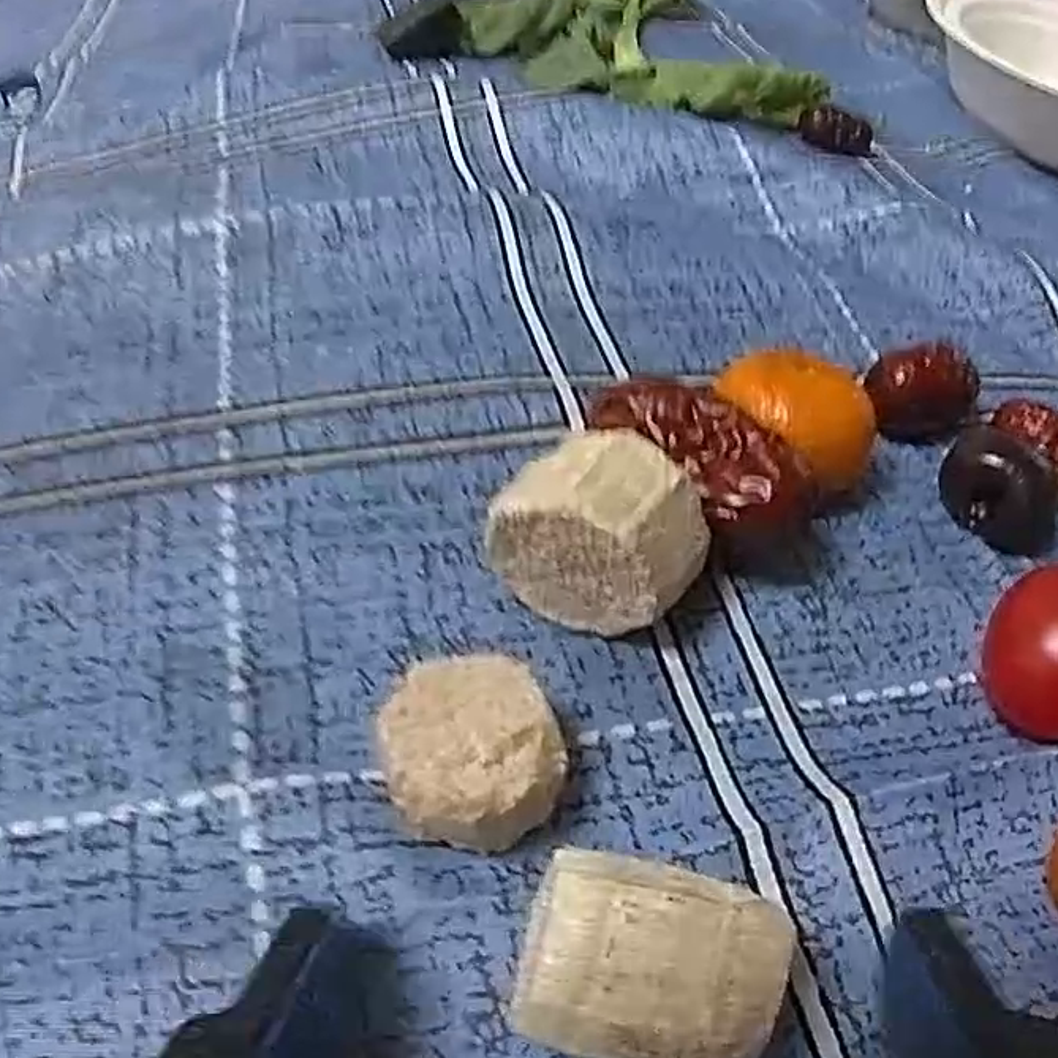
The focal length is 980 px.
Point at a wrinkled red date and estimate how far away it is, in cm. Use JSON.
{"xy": [751, 476], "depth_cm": 15.9}
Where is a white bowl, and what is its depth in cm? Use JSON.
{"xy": [1023, 49], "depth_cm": 37.5}
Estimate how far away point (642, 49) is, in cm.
35.6
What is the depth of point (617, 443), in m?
0.148
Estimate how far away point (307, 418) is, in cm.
18.3
